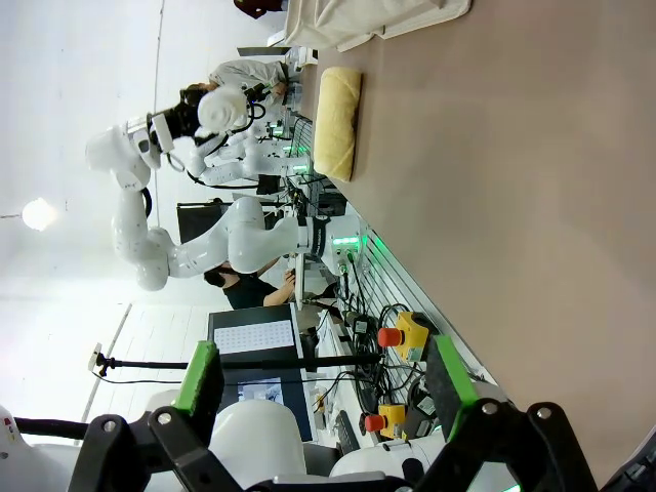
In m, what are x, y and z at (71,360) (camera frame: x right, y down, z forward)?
(-2.987, 1.241, 3.469)

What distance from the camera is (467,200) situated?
0.346 metres

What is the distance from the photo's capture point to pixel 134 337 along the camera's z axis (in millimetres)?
4081

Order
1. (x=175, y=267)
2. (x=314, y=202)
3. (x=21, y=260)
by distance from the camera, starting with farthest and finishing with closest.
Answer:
(x=21, y=260) → (x=314, y=202) → (x=175, y=267)

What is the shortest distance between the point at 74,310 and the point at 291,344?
170.14 inches

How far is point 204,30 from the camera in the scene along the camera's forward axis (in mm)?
4687

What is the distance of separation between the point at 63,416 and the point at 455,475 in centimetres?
426.0

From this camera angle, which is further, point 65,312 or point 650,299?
point 65,312

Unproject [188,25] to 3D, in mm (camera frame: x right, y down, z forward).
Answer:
(-2113, -3426, 4582)

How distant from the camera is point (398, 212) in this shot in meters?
0.514

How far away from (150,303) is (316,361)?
4.561 metres

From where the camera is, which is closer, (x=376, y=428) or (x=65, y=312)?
(x=376, y=428)

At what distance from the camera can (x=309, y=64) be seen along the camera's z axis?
230.1 cm

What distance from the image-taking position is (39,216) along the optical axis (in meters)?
4.059

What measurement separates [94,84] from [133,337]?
3790 mm

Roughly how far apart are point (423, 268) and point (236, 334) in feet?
3.617

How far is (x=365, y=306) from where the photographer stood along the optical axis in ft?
3.537

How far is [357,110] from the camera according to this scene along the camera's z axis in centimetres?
69.2

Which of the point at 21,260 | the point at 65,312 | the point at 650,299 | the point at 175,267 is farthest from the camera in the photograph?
the point at 21,260

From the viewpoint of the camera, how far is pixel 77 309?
4.174 m

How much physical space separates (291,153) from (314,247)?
6.246 ft

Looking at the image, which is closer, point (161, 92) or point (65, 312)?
point (65, 312)

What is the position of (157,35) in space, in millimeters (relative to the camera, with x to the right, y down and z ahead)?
(-2578, -3276, 4512)
